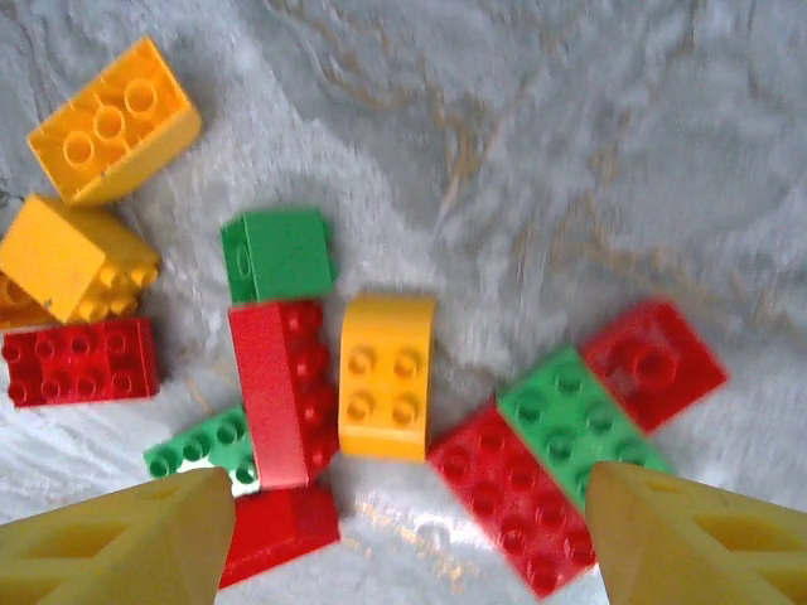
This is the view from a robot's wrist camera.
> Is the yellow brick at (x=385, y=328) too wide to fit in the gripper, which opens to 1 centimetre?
yes
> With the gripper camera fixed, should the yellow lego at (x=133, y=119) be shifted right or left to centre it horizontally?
right
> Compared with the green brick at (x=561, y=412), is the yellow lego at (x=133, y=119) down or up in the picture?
up
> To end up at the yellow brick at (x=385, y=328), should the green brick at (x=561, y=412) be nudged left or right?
left
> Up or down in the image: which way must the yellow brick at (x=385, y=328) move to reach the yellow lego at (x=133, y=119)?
up
